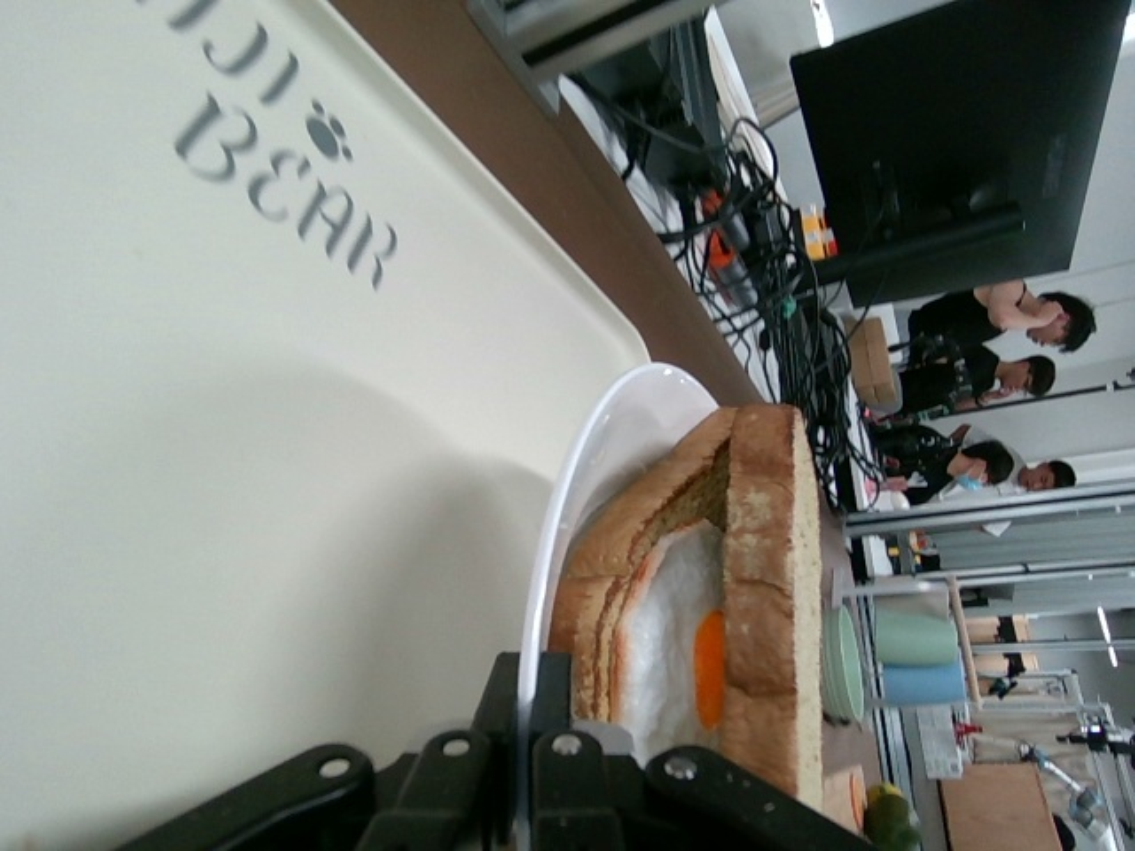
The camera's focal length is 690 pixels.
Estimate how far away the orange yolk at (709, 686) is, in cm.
19.5
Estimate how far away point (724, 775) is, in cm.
10.7
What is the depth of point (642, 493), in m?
0.213
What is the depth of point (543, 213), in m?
0.385
